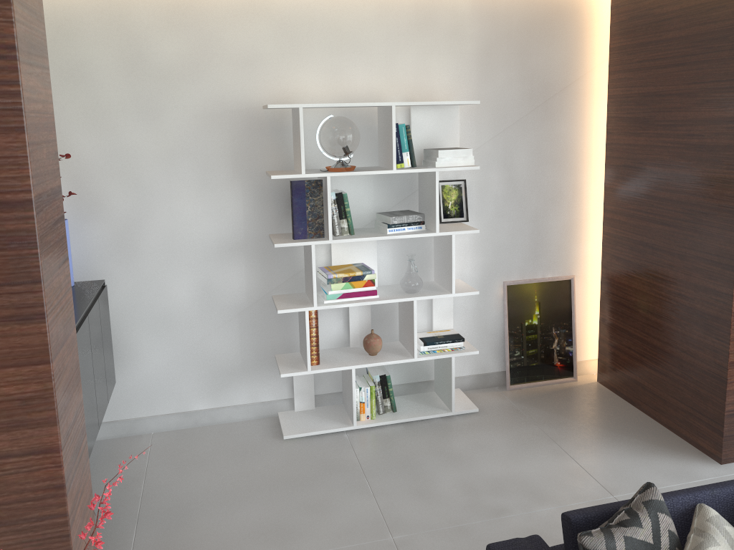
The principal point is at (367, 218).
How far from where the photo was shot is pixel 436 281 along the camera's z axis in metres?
3.83

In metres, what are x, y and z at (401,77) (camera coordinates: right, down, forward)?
(0.20, -0.81, 3.64)

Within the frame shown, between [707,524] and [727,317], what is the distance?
5.04 ft

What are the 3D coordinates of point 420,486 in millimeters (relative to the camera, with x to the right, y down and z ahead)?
(254, 1278, 3016)

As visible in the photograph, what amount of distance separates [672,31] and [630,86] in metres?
0.42

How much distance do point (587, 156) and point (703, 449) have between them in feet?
5.86

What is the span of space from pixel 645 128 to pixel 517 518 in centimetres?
216

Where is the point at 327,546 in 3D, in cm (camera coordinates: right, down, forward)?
(-16, 135, 261)

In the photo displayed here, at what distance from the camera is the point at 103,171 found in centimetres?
333

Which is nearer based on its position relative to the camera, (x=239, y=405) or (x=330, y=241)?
(x=330, y=241)

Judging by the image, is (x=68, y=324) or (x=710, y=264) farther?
(x=710, y=264)

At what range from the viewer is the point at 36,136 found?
571 millimetres

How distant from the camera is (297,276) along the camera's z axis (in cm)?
367

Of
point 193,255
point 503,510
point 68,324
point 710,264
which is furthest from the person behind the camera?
point 193,255

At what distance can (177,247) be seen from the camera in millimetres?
3481

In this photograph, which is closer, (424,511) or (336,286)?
(424,511)

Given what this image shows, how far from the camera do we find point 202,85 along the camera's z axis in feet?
11.1

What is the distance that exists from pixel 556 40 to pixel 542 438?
232 cm

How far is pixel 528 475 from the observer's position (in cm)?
308

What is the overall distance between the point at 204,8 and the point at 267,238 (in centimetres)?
128

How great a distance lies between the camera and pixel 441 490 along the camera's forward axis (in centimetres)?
298

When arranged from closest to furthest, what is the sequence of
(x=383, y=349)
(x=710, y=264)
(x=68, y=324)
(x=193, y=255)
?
(x=68, y=324) < (x=710, y=264) < (x=193, y=255) < (x=383, y=349)

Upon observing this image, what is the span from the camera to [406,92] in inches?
144
